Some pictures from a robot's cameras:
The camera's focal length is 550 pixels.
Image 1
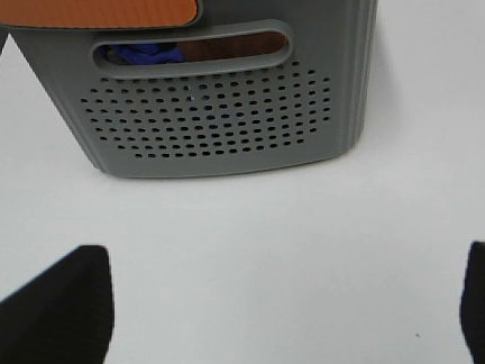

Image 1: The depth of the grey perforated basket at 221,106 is 38 centimetres.
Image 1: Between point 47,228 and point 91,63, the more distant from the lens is point 47,228.
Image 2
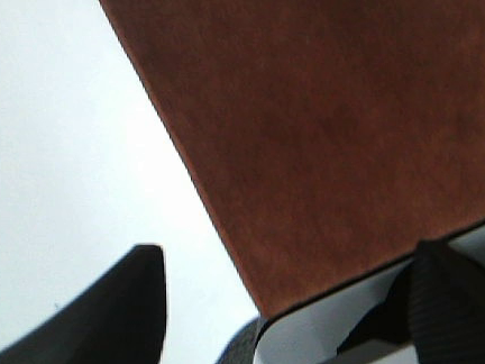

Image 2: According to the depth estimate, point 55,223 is 31 centimetres from the camera.
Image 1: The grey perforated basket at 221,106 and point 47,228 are 18 centimetres apart.
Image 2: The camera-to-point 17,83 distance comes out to 30 centimetres.
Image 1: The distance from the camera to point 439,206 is 42 centimetres.
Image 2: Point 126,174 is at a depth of 30 centimetres.
